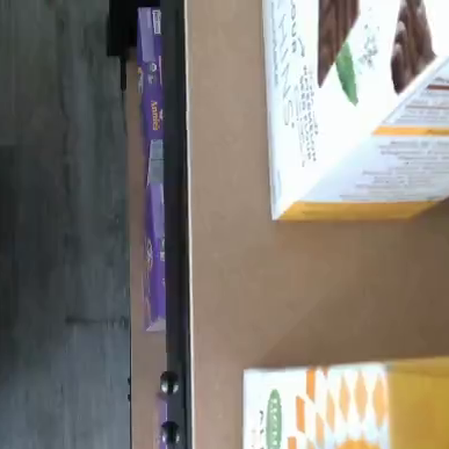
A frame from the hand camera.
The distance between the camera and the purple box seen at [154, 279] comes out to 28.0 inches.
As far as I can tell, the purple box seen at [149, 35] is 28.5 inches from the camera.
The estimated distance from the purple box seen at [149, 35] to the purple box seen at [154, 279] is 9.9 inches.
